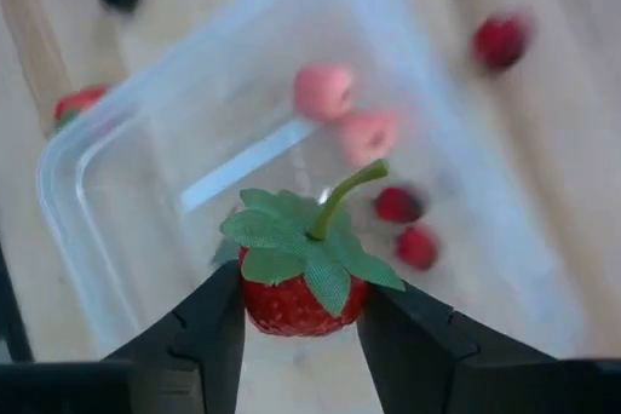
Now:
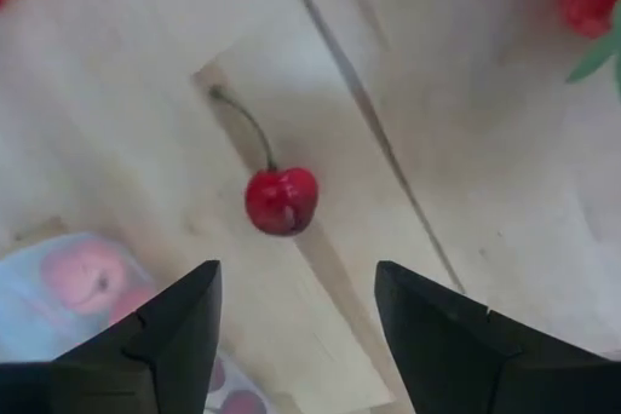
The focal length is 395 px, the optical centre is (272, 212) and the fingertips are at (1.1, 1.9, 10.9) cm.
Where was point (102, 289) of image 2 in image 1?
[343, 99]
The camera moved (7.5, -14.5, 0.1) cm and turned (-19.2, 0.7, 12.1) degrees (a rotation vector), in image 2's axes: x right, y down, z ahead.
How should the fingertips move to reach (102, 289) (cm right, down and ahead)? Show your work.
In image 1: (343, 99)
Lens distortion: small
With the camera's turn undone = (343, 99) rotated by (19.2, -0.7, -12.1) degrees = (305, -80)
Disparity in y = -80 - 289 = -369 px
Pixels from centre = -80 - 212 = -292 px
Depth = (focal length × move down - pixels from centre × move ahead) / disparity = (395 × (-14.5) - (-292) × 0.1) / (-369) = (-5727.5 - (-29.2)) / (-369) = -5698.3 / (-369) = 15.4 cm
Right of the camera = (x - centre x) × depth / focal length = (102 - 272) × 15.4 / 395 = -6.6 cm
Down from the camera = (y - centre y) × depth / focal length = (289 - 212) × 15.4 / 395 = 3.0 cm
Offset = (right, down, depth) - fingertips = (-6.6, 3.0, 15.4) - (1.1, 1.9, 10.9) = (-7.7, 1.1, 4.5) cm
Would closing now pinch that exact spot? no
